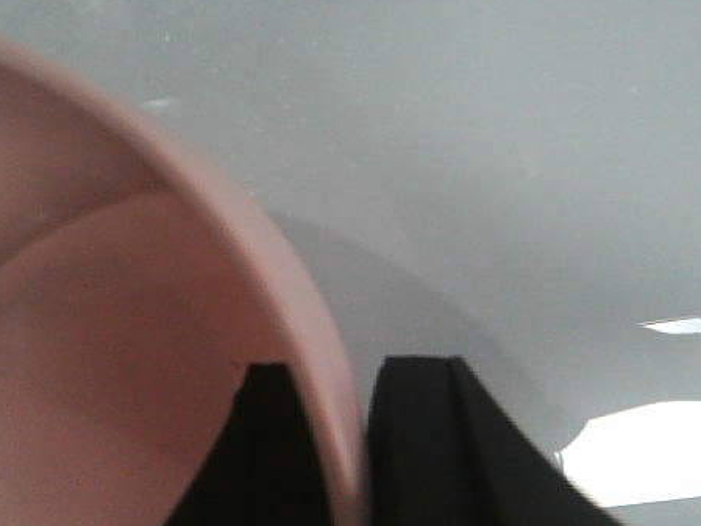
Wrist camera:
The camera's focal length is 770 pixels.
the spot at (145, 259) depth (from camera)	15 cm.
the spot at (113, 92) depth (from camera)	16 cm.
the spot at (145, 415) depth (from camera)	15 cm.
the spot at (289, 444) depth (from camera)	9 cm.
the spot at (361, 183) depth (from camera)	16 cm.
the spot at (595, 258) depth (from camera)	15 cm.
